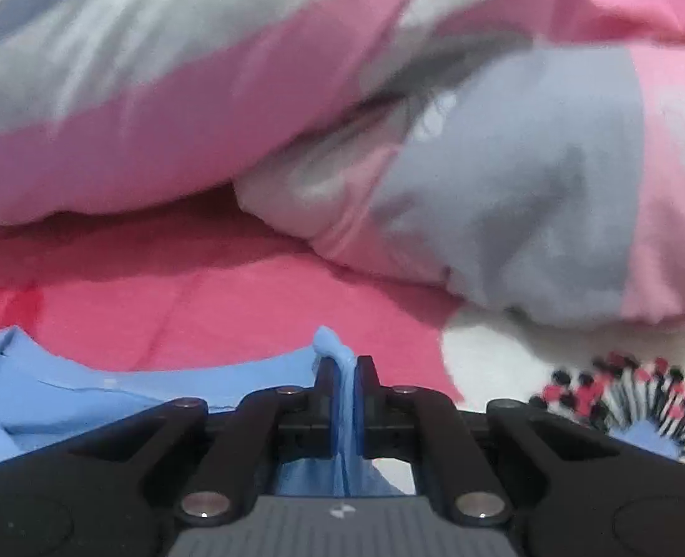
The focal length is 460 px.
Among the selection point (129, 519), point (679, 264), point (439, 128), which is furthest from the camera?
point (439, 128)

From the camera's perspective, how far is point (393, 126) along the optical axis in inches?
9.16

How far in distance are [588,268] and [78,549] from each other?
198 mm

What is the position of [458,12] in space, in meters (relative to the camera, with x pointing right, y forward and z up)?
(0.059, 0.203, 0.135)

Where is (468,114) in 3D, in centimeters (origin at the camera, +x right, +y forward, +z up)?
(6.3, 21.7, 8.2)

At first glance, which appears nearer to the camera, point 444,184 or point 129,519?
point 129,519

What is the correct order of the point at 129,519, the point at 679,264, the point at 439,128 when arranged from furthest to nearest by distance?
1. the point at 439,128
2. the point at 679,264
3. the point at 129,519

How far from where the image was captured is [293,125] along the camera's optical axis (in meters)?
0.217

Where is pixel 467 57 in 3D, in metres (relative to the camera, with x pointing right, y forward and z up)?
(0.067, 0.223, 0.119)

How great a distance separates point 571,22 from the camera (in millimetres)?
238

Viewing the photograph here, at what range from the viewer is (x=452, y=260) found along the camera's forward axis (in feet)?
0.693

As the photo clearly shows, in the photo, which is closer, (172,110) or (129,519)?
(129,519)

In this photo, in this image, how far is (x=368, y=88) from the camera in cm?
21.4

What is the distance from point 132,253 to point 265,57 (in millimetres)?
157

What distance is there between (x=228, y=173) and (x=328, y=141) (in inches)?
2.21

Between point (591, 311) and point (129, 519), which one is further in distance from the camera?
point (591, 311)

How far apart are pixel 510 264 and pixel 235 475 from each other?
0.168 m

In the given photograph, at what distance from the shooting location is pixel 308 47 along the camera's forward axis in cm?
19.4

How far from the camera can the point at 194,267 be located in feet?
0.891

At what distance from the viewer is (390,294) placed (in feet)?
0.829

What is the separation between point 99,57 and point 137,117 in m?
0.038

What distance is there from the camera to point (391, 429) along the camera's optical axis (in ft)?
0.288

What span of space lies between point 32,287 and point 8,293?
0.021 metres
